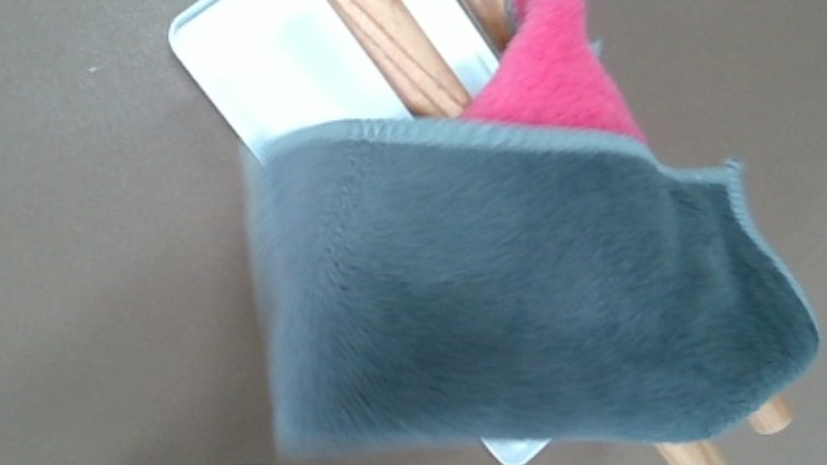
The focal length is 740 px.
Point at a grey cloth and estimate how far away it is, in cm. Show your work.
Pixel: (466, 278)
Edge pixels: (528, 127), (540, 437)
Size in the image = √((540 − 528)² + (437 − 127)²) = 310 px
Real size ≈ 6.9 cm
Distance from the camera = focal length × real size ÷ size in the image = 740 × 6.9 ÷ 310 = 16.5 cm
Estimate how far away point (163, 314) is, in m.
0.29
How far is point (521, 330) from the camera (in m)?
0.16
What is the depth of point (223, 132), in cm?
29.4
